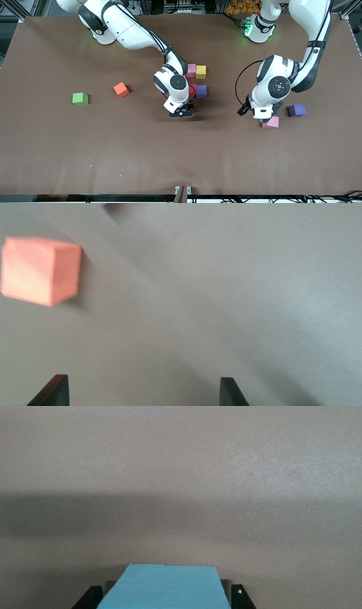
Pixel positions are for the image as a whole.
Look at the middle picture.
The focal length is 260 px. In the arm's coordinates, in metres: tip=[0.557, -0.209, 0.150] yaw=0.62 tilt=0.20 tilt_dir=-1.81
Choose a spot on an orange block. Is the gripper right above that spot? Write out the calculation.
Orange block: at (39, 271)
Spot straight below the gripper: (171, 316)
Gap right in the picture ≈ -0.130 m
Gap up in the picture ≈ 0.064 m
Picture right, in the arm's axes = (cos(yaw), sin(yaw)) = (cos(0.62), sin(0.62)) = (0.814, 0.581)
Picture up, in the arm's axes = (-sin(yaw), cos(yaw)) = (-0.581, 0.814)
Move = gap right · picture right + gap up · picture up = -0.130 · (0.814, 0.581) + 0.064 · (-0.581, 0.814) = (-0.143, -0.023) m
New position = tip + move = (0.557, -0.209) + (-0.143, -0.023) = (0.414, -0.232) m
Distance to move = √((-0.143)² + (-0.023)²) = 0.145 m
Lined up (within 0.02 m)? 0.145 ≥ 0.02, so no
